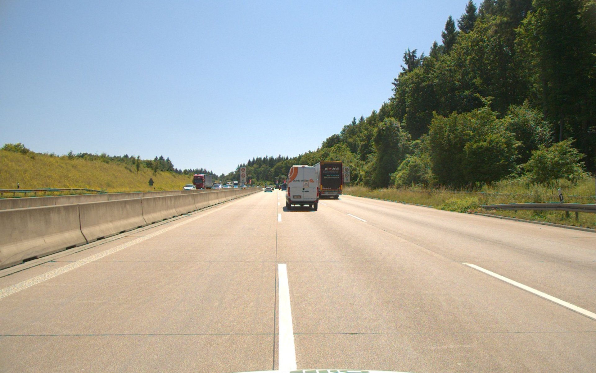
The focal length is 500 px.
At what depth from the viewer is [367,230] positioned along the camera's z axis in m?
17.0

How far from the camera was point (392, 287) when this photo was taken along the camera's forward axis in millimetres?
7543

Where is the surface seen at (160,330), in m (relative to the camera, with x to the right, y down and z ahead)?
(-1.51, 1.48, 5.29)

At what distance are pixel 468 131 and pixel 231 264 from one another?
33.8 meters

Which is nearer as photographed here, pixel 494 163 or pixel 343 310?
pixel 343 310

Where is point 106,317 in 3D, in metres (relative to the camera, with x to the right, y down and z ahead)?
(-2.26, 1.47, 5.76)

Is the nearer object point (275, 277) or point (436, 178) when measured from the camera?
point (275, 277)

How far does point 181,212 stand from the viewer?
26057 mm

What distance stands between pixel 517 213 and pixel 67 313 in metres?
22.2

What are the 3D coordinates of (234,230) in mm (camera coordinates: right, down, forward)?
(-2276, 1507, 16733)

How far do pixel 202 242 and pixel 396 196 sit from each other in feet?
122

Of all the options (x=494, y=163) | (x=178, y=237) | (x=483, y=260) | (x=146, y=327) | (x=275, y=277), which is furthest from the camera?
(x=494, y=163)

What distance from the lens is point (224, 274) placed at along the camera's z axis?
867 cm

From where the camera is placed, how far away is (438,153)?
47.0 m

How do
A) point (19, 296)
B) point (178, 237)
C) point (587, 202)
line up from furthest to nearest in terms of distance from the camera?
point (587, 202)
point (178, 237)
point (19, 296)

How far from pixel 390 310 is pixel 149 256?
629 cm

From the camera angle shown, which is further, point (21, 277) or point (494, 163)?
point (494, 163)

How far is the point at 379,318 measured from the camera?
19.1ft

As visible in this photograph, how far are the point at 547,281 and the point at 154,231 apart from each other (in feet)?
40.0

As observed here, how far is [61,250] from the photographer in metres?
11.6

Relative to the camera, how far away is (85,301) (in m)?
6.55

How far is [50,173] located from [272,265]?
68473 mm

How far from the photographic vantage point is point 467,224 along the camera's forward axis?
19579 millimetres
